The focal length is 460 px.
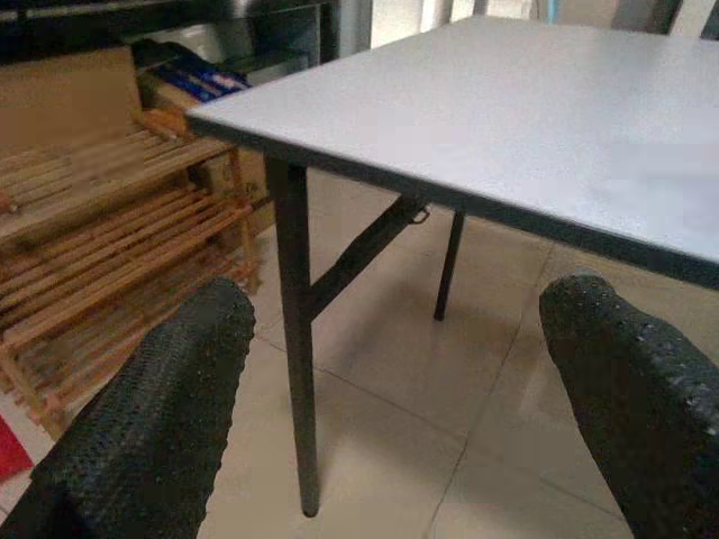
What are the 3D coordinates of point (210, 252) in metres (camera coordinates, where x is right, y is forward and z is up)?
(-0.397, 1.207, 0.049)

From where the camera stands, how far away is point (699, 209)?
27.8 centimetres

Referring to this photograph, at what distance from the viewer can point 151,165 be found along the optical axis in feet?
2.561

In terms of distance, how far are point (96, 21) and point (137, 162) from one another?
0.313 metres

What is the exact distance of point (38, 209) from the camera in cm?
67.4

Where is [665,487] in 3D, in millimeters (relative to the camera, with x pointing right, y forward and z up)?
(42, 63, -30)

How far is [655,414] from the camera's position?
0.065m

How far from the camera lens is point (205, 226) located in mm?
988

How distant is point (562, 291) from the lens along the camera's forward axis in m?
0.096

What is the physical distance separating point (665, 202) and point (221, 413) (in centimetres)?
30.2

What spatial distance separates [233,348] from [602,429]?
0.069 metres

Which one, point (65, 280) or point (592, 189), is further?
point (65, 280)

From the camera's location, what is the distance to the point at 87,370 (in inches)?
35.57

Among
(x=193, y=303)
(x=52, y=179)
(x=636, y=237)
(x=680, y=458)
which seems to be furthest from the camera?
(x=52, y=179)

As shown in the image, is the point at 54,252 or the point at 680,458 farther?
the point at 54,252

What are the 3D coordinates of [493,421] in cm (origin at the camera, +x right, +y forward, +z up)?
(26.5, 91.7, -30.3)

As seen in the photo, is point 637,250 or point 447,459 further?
point 447,459

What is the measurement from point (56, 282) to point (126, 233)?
170mm

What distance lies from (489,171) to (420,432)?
70.0 cm

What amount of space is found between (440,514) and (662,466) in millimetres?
821

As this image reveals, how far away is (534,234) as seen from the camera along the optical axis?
0.282m

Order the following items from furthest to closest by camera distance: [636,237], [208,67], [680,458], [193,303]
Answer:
[208,67], [636,237], [193,303], [680,458]

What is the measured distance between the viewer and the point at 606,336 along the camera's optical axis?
0.079 meters
